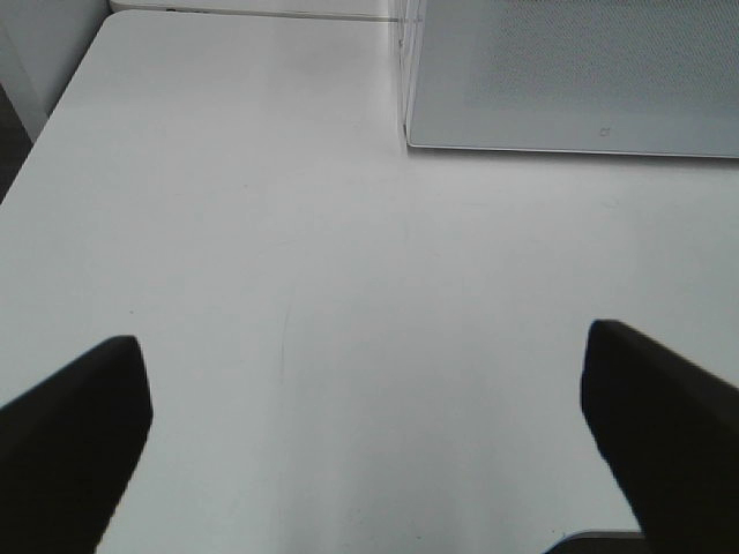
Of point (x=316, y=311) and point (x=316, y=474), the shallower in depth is point (x=316, y=474).
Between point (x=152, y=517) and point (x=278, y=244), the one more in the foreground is point (x=152, y=517).
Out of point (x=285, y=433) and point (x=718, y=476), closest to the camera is point (x=718, y=476).
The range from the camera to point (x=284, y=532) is 33.3 cm.
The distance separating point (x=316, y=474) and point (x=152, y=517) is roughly 9.7 cm.
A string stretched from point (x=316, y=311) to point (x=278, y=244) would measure 7.3 cm.
